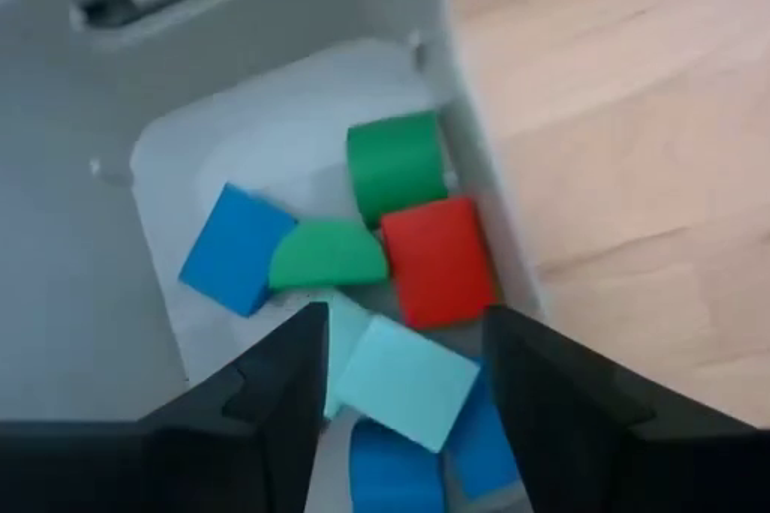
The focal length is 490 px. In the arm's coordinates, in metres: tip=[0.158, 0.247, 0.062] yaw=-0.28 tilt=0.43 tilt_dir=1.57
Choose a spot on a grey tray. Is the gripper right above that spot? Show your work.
Grey tray: pixel (41, 200)
Spot straight below the gripper: (411, 318)
Gap right in the picture ≈ -0.116 m
Gap up in the picture ≈ 0.036 m
Picture right, in the arm's axes = (cos(yaw), sin(yaw)) = (cos(-0.28), sin(-0.28)) = (0.961, -0.276)
Picture up, in the arm's axes = (-sin(yaw), cos(yaw)) = (0.276, 0.961)
Move = gap right × picture right + gap up × picture up = -0.116 × (0.961, -0.276) + 0.036 × (0.276, 0.961) = (-0.102, 0.067) m
Goal = tip + move = (0.158, 0.247) + (-0.102, 0.067) = (0.056, 0.314) m
Distance to move = √((-0.102)² + 0.067²) = 0.122 m
Lined up (within 0.02 m)? 0.122 ≥ 0.02, so no
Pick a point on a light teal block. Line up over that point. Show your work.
Light teal block: pixel (406, 396)
Spot straight below the gripper: (411, 318)
Gap right in the picture ≈ -0.002 m
Gap up in the picture ≈ -0.022 m
Picture right, in the arm's axes = (cos(yaw), sin(yaw)) = (cos(-0.28), sin(-0.28)) = (0.961, -0.276)
Picture up, in the arm's axes = (-sin(yaw), cos(yaw)) = (0.276, 0.961)
Move = gap right × picture right + gap up × picture up = -0.002 × (0.961, -0.276) + (-0.022) × (0.276, 0.961) = (-0.008, -0.021) m
Goal = tip + move = (0.158, 0.247) + (-0.008, -0.021) = (0.150, 0.226) m
Distance to move = √((-0.008)² + (-0.021)²) = 0.022 m
Lined up already (within 0.02 m)? 0.022 ≥ 0.02, so no
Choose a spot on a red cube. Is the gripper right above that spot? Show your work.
Red cube: pixel (437, 260)
Spot straight below the gripper: (411, 318)
Gap right in the picture ≈ 0.007 m
Gap up in the picture ≈ 0.018 m
Picture right, in the arm's axes = (cos(yaw), sin(yaw)) = (cos(-0.28), sin(-0.28)) = (0.961, -0.276)
Picture up, in the arm's axes = (-sin(yaw), cos(yaw)) = (0.276, 0.961)
Move = gap right × picture right + gap up × picture up = 0.007 × (0.961, -0.276) + 0.018 × (0.276, 0.961) = (0.012, 0.015) m
Goal = tip + move = (0.158, 0.247) + (0.012, 0.015) = (0.170, 0.262) m
Distance to move = √(0.012² + 0.015²) = 0.019 m
Lined up (within 0.02 m)? 0.019 < 0.02, so yes
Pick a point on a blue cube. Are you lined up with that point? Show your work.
Blue cube: pixel (233, 249)
Spot straight below the gripper: (411, 318)
Gap right in the picture ≈ -0.060 m
Gap up in the picture ≈ 0.022 m
Picture right, in the arm's axes = (cos(yaw), sin(yaw)) = (cos(-0.28), sin(-0.28)) = (0.961, -0.276)
Picture up, in the arm's axes = (-sin(yaw), cos(yaw)) = (0.276, 0.961)
Move = gap right × picture right + gap up × picture up = -0.060 × (0.961, -0.276) + 0.022 × (0.276, 0.961) = (-0.052, 0.038) m
Goal = tip + move = (0.158, 0.247) + (-0.052, 0.038) = (0.106, 0.285) m
Distance to move = √((-0.052)² + 0.038²) = 0.064 m
Lined up (within 0.02 m)? 0.064 ≥ 0.02, so no
